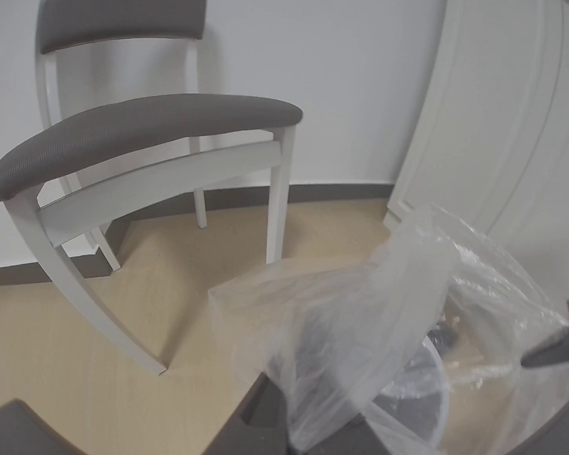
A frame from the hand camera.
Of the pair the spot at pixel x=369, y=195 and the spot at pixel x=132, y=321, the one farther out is the spot at pixel x=369, y=195.
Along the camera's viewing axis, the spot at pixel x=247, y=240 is 69.8 cm out.
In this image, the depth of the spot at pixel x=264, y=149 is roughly 29.0 cm.
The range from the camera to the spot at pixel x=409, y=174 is 67.8 cm.
